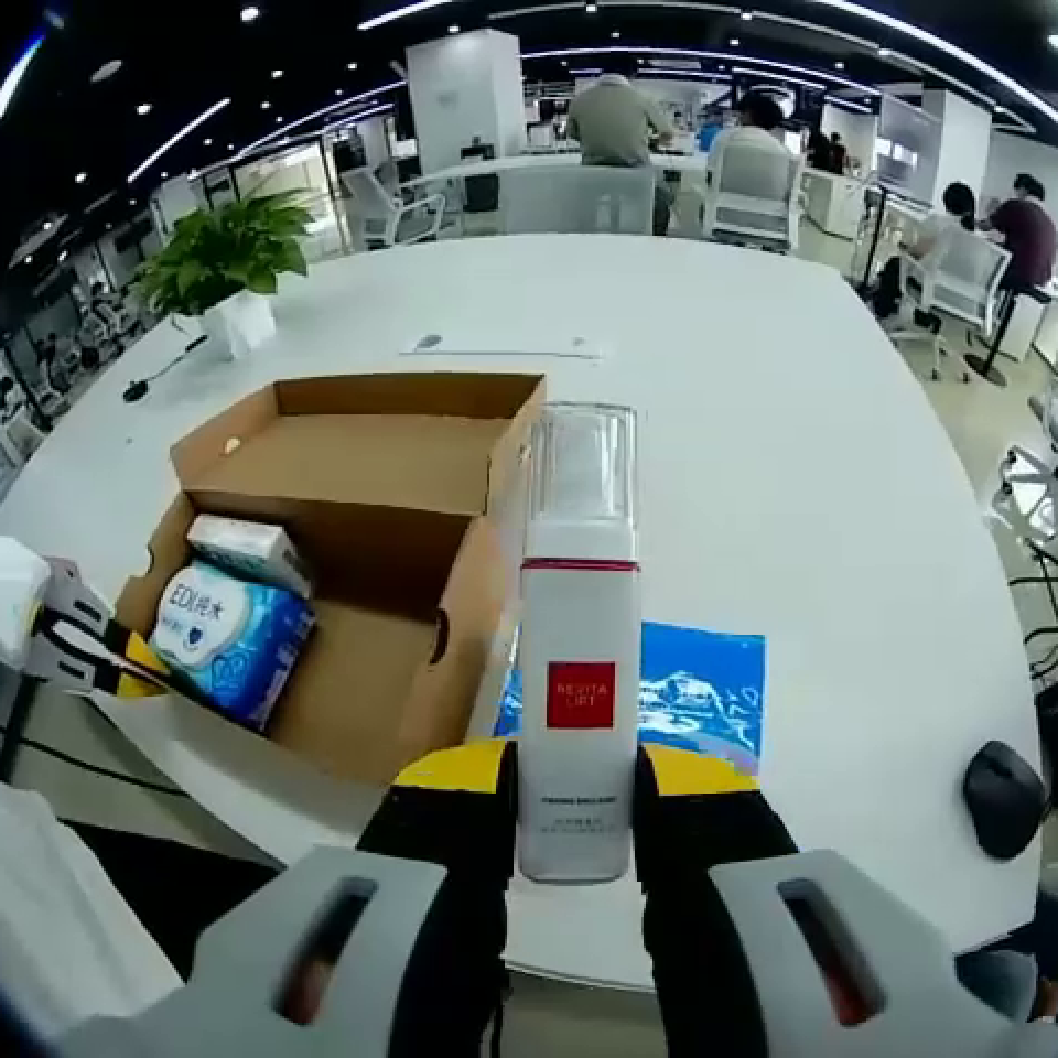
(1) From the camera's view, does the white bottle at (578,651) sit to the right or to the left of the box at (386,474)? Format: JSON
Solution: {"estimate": "right"}
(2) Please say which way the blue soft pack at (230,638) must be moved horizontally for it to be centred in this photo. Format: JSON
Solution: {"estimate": "right"}
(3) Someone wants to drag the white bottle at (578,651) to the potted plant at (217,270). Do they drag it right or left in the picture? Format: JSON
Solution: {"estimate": "left"}
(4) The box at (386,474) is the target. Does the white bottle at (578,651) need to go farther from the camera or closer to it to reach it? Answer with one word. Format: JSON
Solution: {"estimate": "farther"}
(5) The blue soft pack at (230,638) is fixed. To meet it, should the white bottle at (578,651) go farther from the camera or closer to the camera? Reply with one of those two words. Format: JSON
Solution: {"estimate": "farther"}
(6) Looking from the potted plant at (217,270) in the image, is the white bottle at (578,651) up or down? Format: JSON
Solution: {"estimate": "down"}
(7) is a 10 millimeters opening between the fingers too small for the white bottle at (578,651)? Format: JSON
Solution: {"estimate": true}
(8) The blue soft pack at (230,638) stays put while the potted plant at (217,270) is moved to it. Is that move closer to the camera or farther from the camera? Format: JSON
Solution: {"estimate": "closer"}
